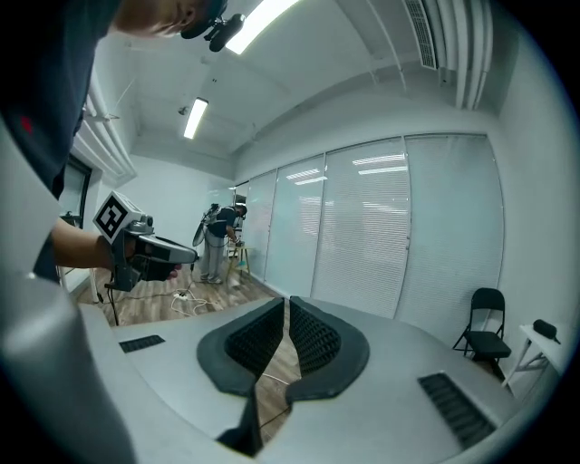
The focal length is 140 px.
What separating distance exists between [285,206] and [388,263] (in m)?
1.841

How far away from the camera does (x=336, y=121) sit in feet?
6.045

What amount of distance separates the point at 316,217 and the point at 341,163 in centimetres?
88.0

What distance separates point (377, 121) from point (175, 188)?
4.529 metres

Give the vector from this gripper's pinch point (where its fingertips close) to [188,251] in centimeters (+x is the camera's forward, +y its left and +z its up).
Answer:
(10.7, 17.6, 1.3)

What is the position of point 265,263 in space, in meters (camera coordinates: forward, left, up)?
(2.704, 0.460, -0.689)

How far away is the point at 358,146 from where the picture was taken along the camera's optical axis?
1.621 meters

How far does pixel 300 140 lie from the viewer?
2363 millimetres

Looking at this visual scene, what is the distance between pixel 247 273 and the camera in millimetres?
3119

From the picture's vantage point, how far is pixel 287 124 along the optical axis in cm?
264.6

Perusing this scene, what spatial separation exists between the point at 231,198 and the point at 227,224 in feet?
7.133

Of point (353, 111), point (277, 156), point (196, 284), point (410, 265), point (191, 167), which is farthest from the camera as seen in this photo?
point (191, 167)

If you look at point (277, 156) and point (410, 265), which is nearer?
point (410, 265)

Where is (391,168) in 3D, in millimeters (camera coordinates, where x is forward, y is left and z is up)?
(1317, -1228, 729)

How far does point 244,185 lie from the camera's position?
3.911 meters

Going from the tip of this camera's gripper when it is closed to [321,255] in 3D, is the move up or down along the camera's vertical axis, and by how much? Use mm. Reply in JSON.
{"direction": "down", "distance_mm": 313}

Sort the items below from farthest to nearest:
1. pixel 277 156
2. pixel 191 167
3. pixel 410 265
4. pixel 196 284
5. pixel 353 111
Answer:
1. pixel 191 167
2. pixel 277 156
3. pixel 196 284
4. pixel 353 111
5. pixel 410 265

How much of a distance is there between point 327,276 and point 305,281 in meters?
0.388

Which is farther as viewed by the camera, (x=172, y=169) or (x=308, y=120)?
(x=172, y=169)

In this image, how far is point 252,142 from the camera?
3580 millimetres

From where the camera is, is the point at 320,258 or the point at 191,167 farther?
the point at 191,167

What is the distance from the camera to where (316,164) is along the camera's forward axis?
2.099 metres

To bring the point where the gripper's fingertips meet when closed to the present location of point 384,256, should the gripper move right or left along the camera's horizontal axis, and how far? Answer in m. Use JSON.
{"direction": "right", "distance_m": 1.075}

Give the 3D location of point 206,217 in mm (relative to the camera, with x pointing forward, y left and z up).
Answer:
(2192, 1452, 201)

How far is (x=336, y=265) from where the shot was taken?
5.624 feet

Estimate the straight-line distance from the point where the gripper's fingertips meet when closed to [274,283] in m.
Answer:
2.596

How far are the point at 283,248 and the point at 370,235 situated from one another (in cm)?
145.0
